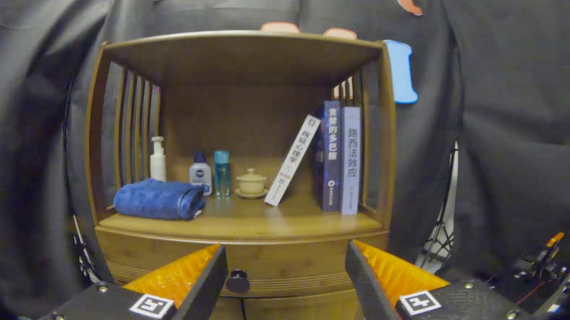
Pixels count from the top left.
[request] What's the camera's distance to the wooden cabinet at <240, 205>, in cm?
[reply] 55.0 cm
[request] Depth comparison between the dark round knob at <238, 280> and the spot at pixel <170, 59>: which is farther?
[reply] the spot at pixel <170, 59>
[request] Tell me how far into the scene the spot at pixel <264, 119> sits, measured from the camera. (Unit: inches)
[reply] 27.6 in
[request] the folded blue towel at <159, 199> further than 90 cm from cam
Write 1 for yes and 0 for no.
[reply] 0
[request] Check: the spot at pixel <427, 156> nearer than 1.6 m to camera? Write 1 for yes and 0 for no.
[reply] 1
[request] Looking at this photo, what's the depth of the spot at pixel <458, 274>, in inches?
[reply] 32.7 in
